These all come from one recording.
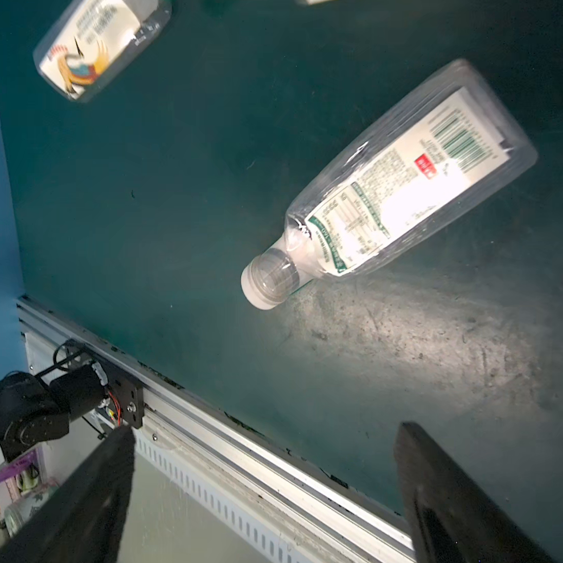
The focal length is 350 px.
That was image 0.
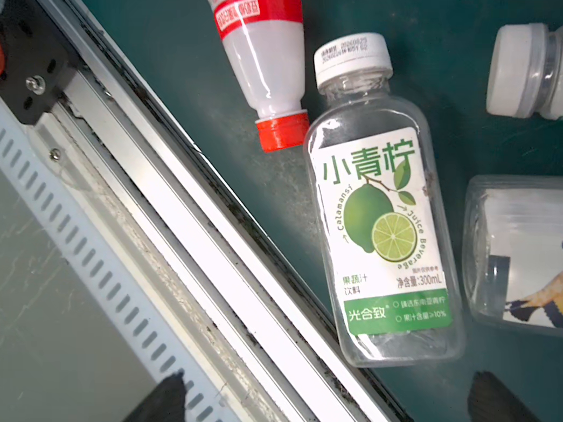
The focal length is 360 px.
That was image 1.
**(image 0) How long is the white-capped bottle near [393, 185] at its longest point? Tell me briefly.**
Roughly 197 mm.

